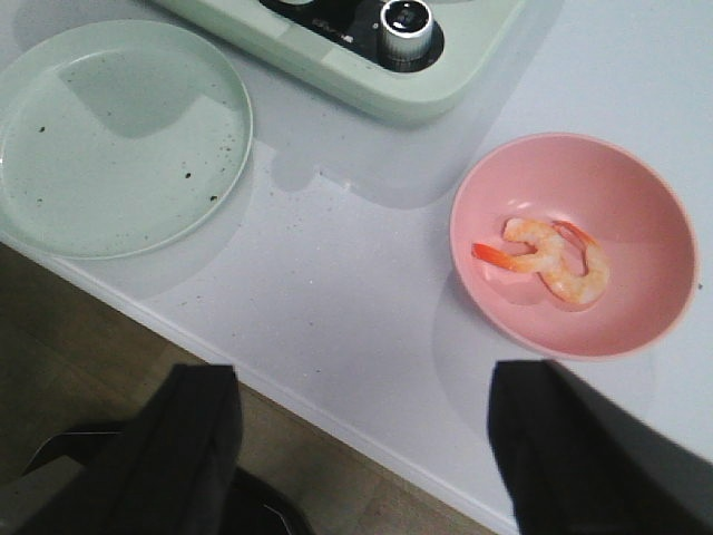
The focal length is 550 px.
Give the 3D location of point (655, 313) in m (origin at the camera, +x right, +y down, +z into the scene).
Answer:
(0.165, 0.032, 0.302)

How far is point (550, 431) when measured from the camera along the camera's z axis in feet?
0.292

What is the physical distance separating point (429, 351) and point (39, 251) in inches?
9.68

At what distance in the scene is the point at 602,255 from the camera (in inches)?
13.69

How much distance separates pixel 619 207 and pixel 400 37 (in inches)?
6.64

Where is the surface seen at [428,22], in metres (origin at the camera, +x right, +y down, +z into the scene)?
(0.045, -0.138, 0.329)

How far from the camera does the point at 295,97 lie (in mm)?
402

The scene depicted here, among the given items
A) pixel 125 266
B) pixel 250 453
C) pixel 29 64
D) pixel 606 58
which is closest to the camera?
pixel 125 266

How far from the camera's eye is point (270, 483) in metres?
1.029

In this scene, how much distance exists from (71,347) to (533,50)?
1038 mm

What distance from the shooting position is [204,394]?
0.323 feet

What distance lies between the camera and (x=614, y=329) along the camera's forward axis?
1.036ft

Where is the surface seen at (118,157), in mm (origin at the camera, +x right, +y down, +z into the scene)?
(-160, -66, 377)

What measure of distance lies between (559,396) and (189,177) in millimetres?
322

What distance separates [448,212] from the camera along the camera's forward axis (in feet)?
1.225

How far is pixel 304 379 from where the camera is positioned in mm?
331

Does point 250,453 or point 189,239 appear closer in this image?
point 189,239

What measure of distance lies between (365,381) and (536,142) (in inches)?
6.87

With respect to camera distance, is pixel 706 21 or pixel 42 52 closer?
pixel 42 52

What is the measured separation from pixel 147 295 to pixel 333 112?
0.593ft

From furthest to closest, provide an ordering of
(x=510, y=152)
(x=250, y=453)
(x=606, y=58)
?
1. (x=250, y=453)
2. (x=606, y=58)
3. (x=510, y=152)

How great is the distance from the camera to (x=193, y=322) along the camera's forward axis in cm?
34.2

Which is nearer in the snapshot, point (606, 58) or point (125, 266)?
point (125, 266)
